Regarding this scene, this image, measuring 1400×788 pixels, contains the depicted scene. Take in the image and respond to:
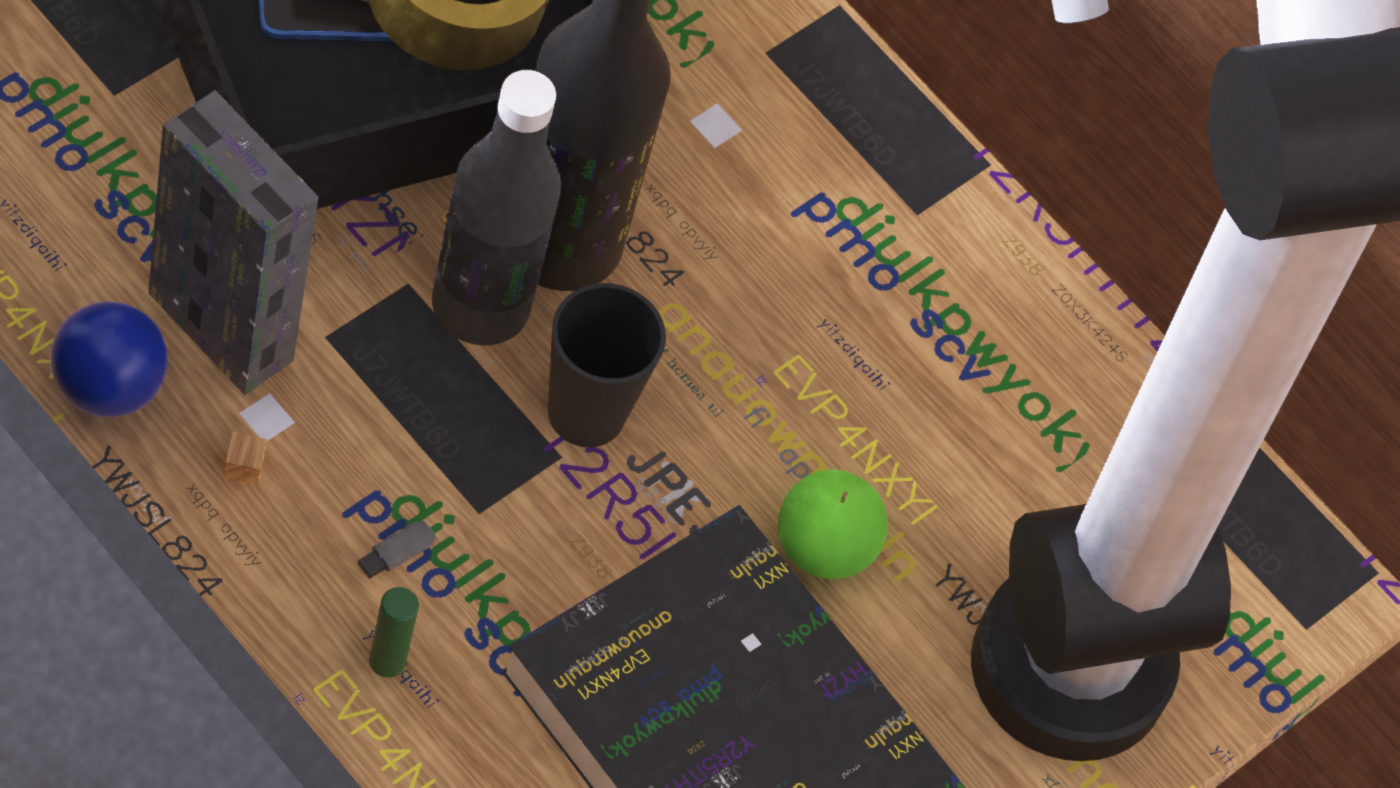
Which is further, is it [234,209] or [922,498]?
[922,498]

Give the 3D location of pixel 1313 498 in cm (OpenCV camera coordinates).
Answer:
(37.0, 6.3, 251.9)

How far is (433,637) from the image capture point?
2.382 metres

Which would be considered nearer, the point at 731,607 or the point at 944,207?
the point at 731,607

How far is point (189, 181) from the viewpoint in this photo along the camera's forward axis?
2316mm

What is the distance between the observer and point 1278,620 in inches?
97.44

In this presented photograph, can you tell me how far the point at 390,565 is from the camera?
2.391 meters

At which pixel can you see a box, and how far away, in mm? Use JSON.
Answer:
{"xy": [230, 241], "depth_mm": 2321}

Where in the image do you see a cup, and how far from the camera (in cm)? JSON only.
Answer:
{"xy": [601, 361], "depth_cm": 245.8}

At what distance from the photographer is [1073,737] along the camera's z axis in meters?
2.380

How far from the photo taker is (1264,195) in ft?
6.324

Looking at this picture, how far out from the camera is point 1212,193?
295.6 cm

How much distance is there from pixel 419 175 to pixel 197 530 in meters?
0.273

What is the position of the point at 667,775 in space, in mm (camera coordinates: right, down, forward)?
(-18, 213, 2325)

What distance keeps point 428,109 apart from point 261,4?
16.0 centimetres

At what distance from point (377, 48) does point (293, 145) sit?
14.9 centimetres

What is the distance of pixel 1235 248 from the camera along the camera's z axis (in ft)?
6.599

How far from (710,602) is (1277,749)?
1.042 meters
